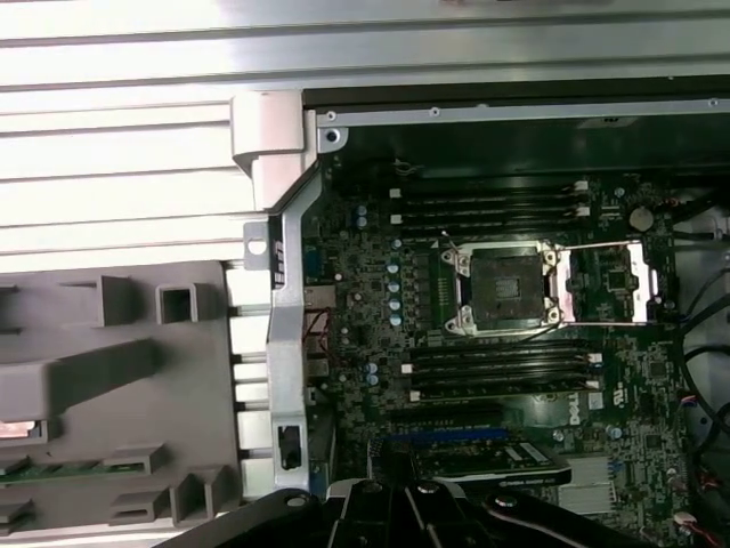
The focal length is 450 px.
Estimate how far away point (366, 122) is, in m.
0.215
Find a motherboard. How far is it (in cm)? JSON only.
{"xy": [493, 336], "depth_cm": 36.2}
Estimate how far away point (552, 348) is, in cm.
36.1
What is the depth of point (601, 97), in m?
0.216
